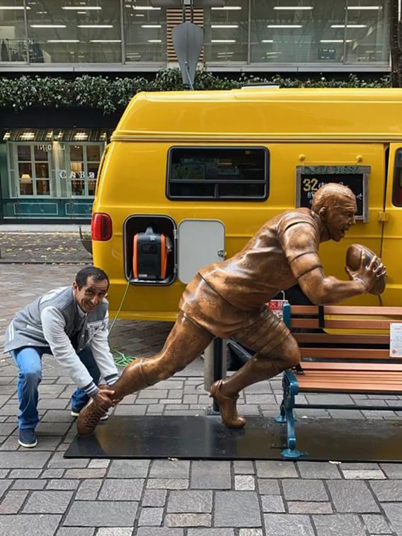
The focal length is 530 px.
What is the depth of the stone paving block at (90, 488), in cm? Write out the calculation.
Endpoints: (75, 499), (102, 480)
Physical span ≈ 19.6 cm
Span in pixels = √((102 − 75)² + (499 − 480)²) = 33 px
Depth = focal length × physical span / span in pixels = 530 × 19.6 / 33 = 314.8 cm
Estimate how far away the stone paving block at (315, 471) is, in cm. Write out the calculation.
Endpoints: (297, 470), (339, 471)
Physical span ≈ 26.4 cm
Span in pixels = √((339 − 297)² + (471 − 470)²) = 42 px
Depth = focal length × physical span / span in pixels = 530 × 26.4 / 42 = 333.1 cm
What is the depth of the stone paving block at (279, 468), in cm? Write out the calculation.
Endpoints: (256, 469), (296, 469)
Physical span ≈ 25.2 cm
Span in pixels = 296 − 256 = 40 px
Depth = focal length × physical span / span in pixels = 530 × 25.2 / 40 = 333.9 cm
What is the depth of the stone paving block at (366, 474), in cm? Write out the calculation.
Endpoints: (343, 474), (384, 474)
Physical span ≈ 25.7 cm
Span in pixels = 384 − 343 = 41 px
Depth = focal length × physical span / span in pixels = 530 × 25.7 / 41 = 332.2 cm
